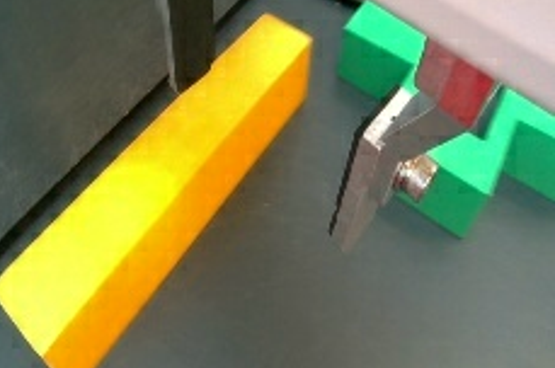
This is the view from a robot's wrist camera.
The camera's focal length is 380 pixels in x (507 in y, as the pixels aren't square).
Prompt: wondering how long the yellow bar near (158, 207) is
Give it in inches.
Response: 7.8in.

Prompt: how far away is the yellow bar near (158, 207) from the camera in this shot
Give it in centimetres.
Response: 17.8cm.

